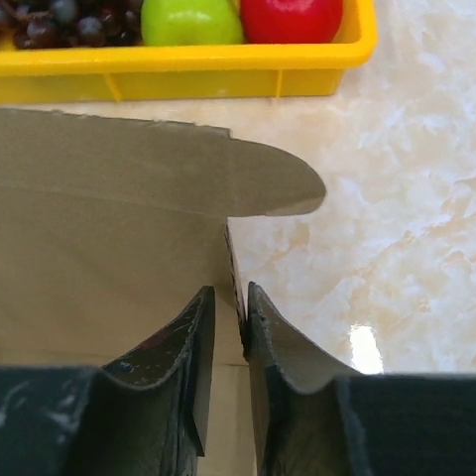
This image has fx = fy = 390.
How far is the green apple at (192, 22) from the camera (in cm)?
27.5
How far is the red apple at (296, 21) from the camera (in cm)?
28.1
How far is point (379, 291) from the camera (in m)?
0.270
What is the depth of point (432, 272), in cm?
27.3
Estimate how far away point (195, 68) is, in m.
0.259
